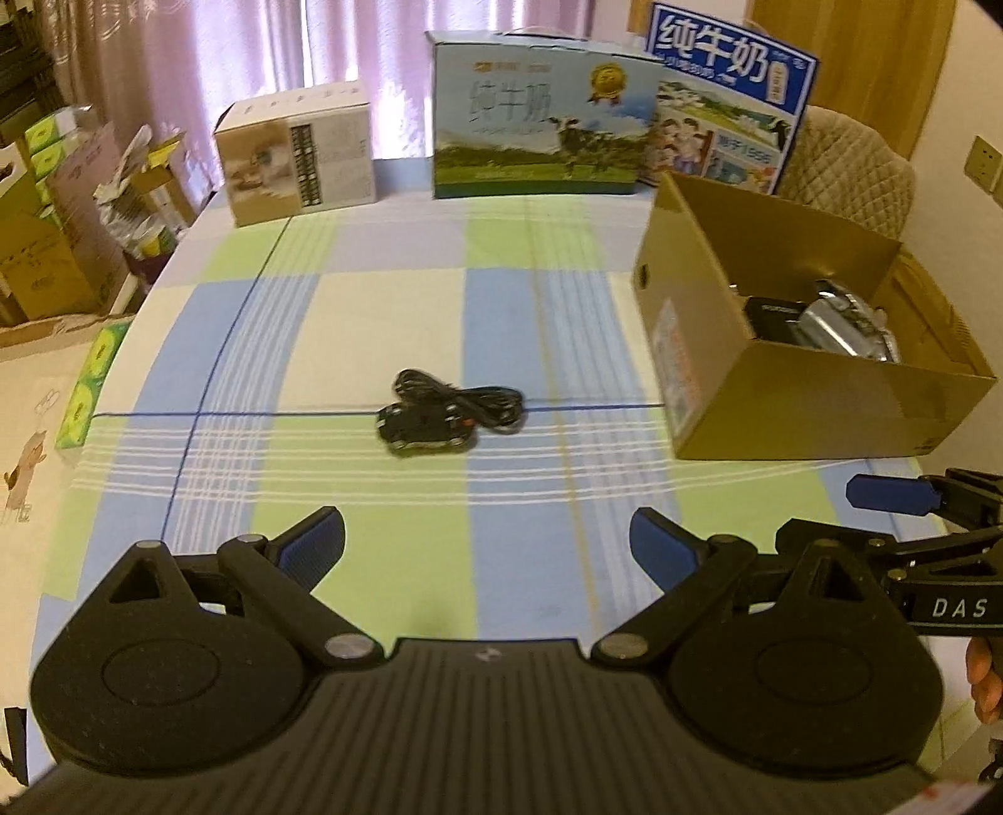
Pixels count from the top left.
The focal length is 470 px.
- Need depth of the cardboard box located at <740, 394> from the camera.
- Approximately 26.6 centimeters
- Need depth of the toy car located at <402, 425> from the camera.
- Approximately 31.8 centimeters
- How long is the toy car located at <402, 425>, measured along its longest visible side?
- Approximately 6.8 centimeters
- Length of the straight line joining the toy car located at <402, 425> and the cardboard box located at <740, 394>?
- Approximately 22.5 centimeters
